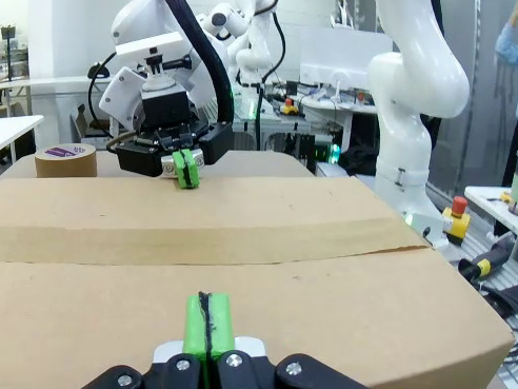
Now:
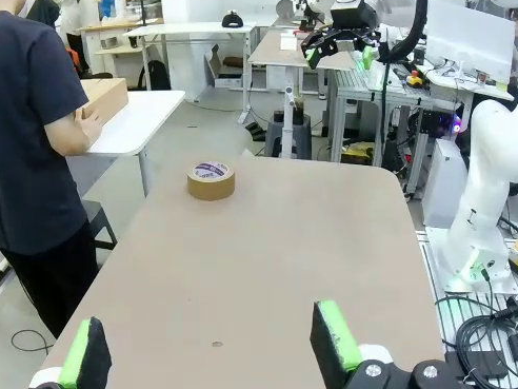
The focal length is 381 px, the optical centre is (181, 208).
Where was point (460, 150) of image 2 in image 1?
[345, 169]
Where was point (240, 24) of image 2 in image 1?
[106, 75]
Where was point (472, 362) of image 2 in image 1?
hidden
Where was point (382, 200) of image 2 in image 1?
[285, 173]
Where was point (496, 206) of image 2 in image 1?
[424, 157]
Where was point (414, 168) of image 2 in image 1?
hidden
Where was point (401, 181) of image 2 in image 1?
hidden
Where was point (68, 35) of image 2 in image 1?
out of view
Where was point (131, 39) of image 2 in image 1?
out of view
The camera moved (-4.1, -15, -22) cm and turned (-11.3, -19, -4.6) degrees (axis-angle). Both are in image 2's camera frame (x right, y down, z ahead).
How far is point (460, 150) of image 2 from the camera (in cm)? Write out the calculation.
Same point in image 1: (345, 169)
Lens distortion: too large to triangulate
Depth ≈ 186.2 cm
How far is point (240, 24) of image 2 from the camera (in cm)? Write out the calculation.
Same point in image 1: (106, 75)
Lens distortion: too large to triangulate
Depth ≈ 335.7 cm
